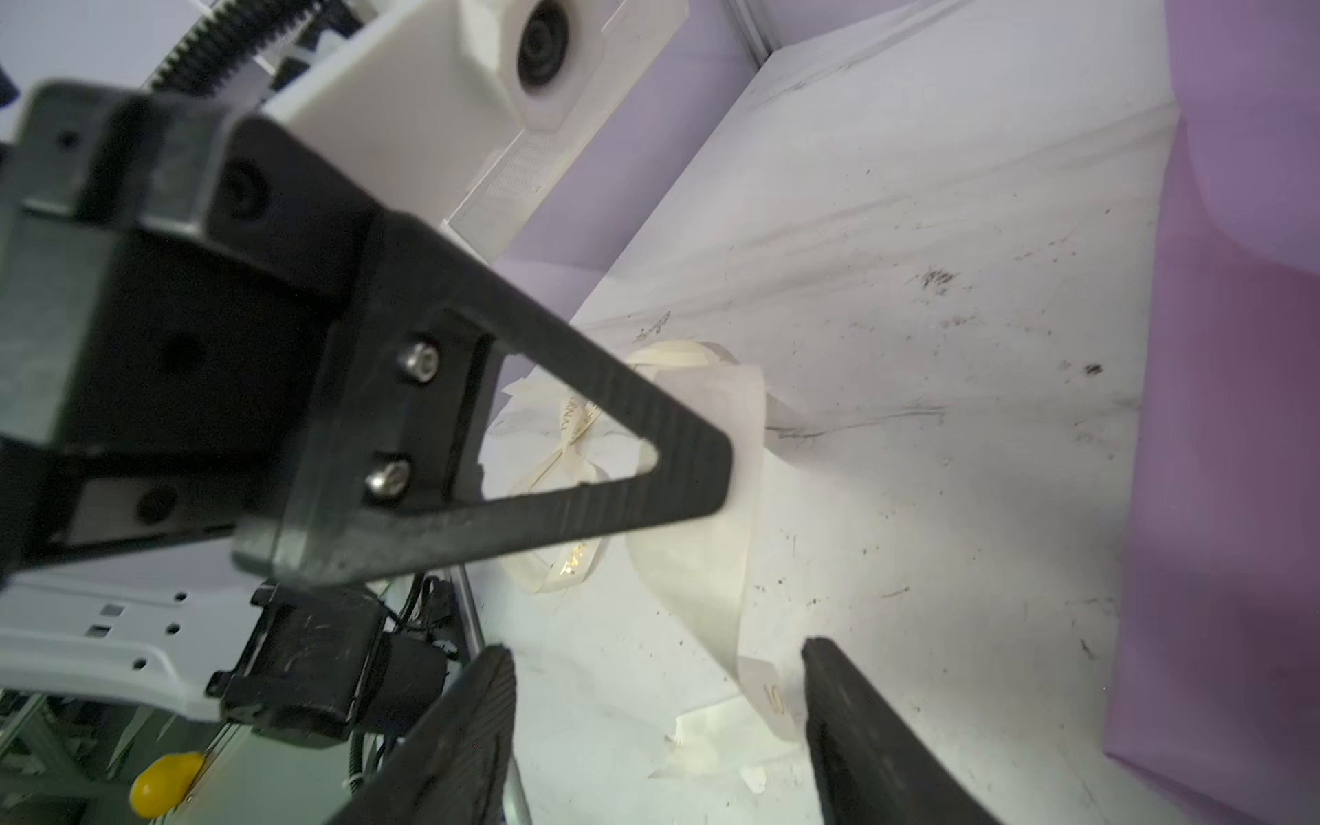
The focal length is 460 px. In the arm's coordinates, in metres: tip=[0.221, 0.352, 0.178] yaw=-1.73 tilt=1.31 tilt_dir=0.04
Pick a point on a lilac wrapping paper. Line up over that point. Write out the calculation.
Lilac wrapping paper: pixel (1198, 597)
Spot straight below the gripper: (891, 771)
Offset right in the picture ≈ 0.114 m
Offset up in the picture ≈ 0.030 m
Picture right, in the arm's axes = (cos(yaw), sin(yaw)) = (cos(-1.73), sin(-1.73)) = (-0.159, -0.987)
Picture up, in the arm's axes = (-sin(yaw), cos(yaw)) = (0.987, -0.159)
Move = offset right * picture right + offset up * picture up = 0.114 * (-0.159, -0.987) + 0.030 * (0.987, -0.159) = (0.011, -0.117) m
Target = tip + move = (0.221, 0.352) + (0.011, -0.117) = (0.232, 0.235) m
Distance to move = sqrt(0.011^2 + (-0.117)^2) = 0.118 m
Lined up to begin with (within 0.02 m)? 0.118 >= 0.02, so no
